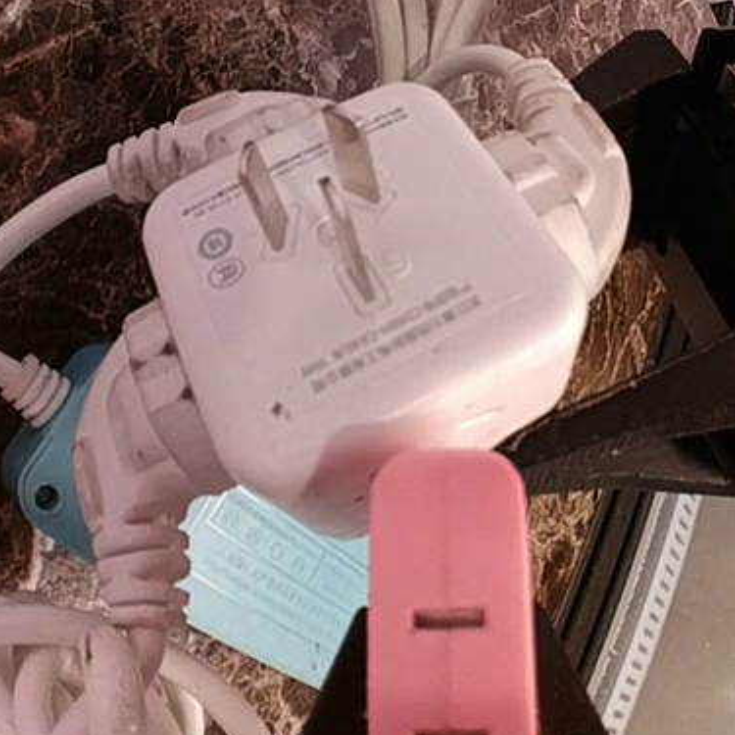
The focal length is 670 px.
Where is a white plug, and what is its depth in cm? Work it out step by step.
Location: (371, 304)
Opposite edges: (185, 399), (514, 188)
Size in the image = √((514 − 185)² + (399 − 188)²) = 391 px
Real size ≈ 5.7 cm
Depth = focal length × real size ÷ size in the image = 670 × 5.7 ÷ 391 = 9.8 cm
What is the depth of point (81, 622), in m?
0.08
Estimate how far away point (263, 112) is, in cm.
12.2
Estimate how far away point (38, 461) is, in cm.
11.7
